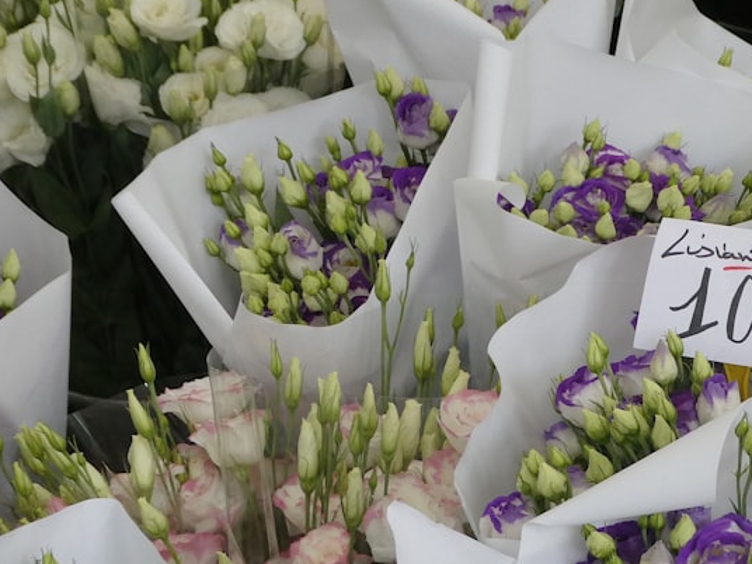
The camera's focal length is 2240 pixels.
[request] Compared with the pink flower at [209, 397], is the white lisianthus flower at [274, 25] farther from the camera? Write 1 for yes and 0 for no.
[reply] 1
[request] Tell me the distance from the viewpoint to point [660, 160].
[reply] About 153.6 cm.
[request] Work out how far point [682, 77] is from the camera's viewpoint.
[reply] About 154.6 cm.
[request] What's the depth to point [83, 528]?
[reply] About 118.8 cm.
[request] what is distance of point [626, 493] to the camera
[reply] About 115.8 cm.
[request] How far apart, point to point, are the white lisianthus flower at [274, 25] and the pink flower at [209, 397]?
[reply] About 47.9 cm.
